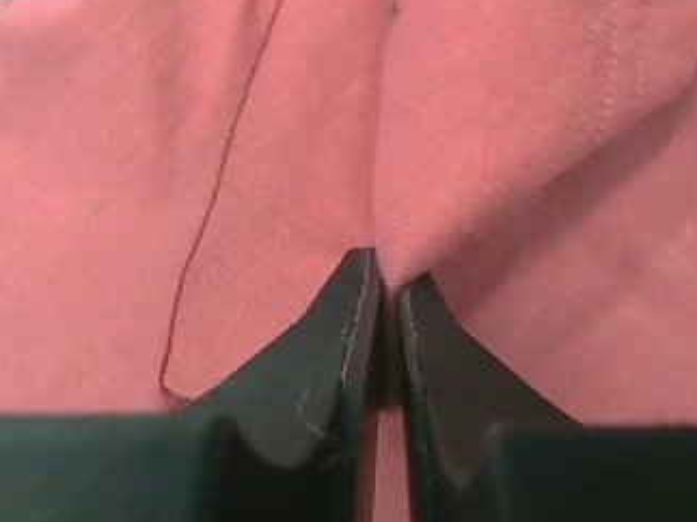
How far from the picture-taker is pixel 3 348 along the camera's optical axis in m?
0.192

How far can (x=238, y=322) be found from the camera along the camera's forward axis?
0.574 ft

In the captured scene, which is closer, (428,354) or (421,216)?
(428,354)

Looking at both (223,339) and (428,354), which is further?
(223,339)

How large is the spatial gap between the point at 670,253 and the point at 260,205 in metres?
0.082

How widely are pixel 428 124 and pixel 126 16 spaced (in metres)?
0.069

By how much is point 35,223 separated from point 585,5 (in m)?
0.126

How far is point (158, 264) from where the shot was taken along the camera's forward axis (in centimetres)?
18.0

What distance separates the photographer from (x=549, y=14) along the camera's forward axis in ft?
0.453

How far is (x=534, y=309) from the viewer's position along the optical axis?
0.169m

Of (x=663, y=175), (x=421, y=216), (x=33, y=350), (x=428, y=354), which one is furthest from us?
(x=33, y=350)

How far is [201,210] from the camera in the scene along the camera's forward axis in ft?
0.583

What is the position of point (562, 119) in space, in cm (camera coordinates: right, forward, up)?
(3.6, 14.0, 2.4)

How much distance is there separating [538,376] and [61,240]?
106 mm

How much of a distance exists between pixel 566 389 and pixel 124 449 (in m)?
0.143

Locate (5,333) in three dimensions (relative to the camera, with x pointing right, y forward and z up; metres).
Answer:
(-0.075, 0.192, -0.015)

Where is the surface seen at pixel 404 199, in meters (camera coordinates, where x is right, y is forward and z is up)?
(0.010, 0.144, 0.011)

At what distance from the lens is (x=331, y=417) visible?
80mm

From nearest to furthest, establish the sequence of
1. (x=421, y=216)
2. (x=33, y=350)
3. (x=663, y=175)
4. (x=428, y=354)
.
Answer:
(x=428, y=354), (x=421, y=216), (x=663, y=175), (x=33, y=350)

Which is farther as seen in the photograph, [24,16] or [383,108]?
[24,16]

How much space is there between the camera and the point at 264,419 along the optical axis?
0.080 meters

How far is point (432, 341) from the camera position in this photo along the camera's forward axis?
0.101m

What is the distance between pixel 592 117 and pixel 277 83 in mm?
67
